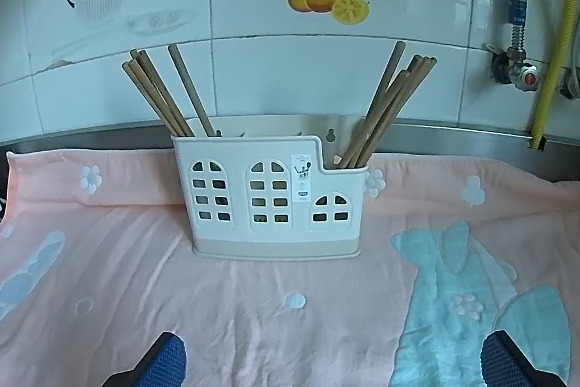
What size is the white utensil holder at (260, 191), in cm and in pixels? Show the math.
Actual size ≈ 18.8 cm
Edges: (182, 190), (364, 185)
Apparent size = sqrt((364 - 182)^2 + (190 - 185)^2) = 182 px
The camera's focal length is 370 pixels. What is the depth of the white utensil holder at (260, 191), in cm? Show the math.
Depth = focal length * actual size / apparent size = 370 * 18.8 / 182 = 38.2 cm
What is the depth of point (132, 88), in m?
0.44
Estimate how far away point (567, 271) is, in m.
0.38
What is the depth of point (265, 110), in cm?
46.8
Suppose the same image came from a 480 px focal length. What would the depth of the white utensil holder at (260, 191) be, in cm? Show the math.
Depth = focal length * actual size / apparent size = 480 * 18.8 / 182 = 49.6 cm
